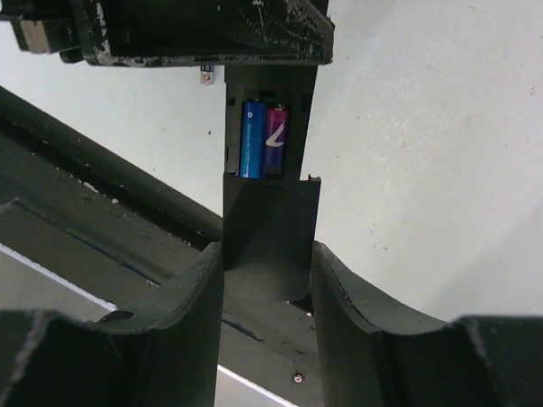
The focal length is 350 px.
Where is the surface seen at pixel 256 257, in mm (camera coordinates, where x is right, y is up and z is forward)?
(-6, -23, 148)

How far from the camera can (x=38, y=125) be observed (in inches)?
12.01

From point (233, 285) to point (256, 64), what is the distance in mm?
90

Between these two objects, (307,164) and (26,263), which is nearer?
(307,164)

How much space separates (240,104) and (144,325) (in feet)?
0.318

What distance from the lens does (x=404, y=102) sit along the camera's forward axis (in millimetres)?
253

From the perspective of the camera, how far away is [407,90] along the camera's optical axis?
0.250 meters

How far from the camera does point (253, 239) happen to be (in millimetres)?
146

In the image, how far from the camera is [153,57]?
0.120 m

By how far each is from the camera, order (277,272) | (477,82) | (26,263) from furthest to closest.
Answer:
(26,263)
(477,82)
(277,272)

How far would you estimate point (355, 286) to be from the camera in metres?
0.093

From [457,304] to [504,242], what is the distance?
0.231ft

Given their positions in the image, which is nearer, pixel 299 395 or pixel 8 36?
pixel 8 36

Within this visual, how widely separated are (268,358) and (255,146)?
0.291m

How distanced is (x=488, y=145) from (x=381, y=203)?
8.7cm

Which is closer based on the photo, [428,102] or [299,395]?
[428,102]

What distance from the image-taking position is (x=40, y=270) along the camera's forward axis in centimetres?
36.4

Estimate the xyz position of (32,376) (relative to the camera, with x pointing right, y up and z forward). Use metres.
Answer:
(-0.022, -0.016, 0.032)

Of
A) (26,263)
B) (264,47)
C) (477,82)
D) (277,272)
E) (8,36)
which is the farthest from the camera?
(26,263)

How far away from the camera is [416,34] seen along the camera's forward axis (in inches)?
9.26

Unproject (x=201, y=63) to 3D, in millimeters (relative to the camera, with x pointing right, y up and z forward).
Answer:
(-25, 50, 124)

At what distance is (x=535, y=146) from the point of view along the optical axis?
0.826 ft

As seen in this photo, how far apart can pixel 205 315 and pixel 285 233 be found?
6.1 cm
